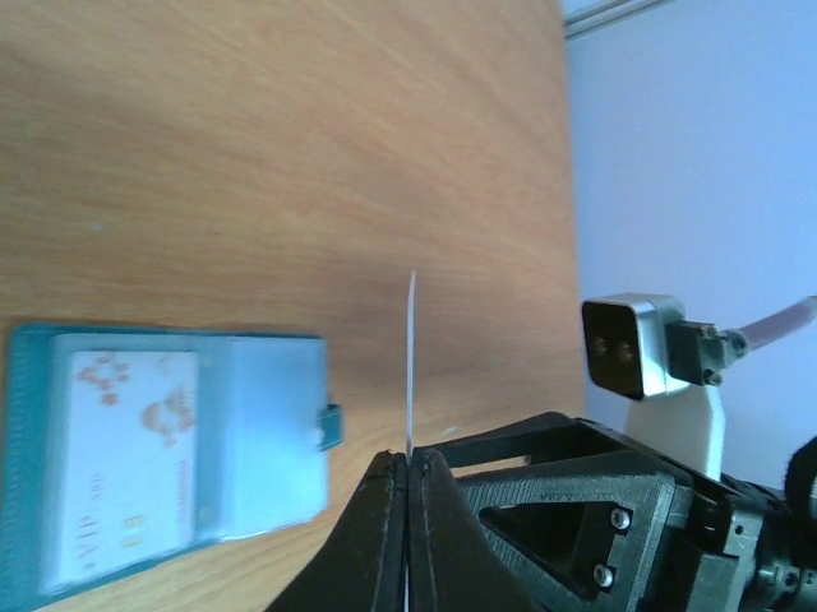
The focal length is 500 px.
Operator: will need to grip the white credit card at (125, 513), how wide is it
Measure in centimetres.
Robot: The white credit card at (125, 513): about 5.3 centimetres.
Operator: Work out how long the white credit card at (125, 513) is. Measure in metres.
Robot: About 0.086 metres, I think.
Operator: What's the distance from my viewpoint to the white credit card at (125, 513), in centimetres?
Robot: About 20.0 centimetres from the camera.
